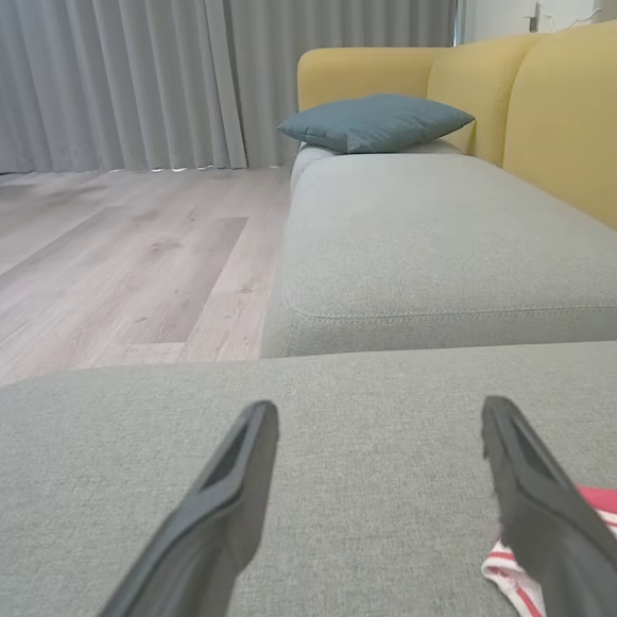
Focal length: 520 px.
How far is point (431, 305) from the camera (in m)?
0.600
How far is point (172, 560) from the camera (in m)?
0.068
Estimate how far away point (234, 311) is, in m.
1.418
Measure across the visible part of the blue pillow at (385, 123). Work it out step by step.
Real span ≈ 66.4 cm
Opposite edges: (277, 126), (472, 121)
Span in the image = √((472 - 277)² + (126 - 121)²) = 195 px
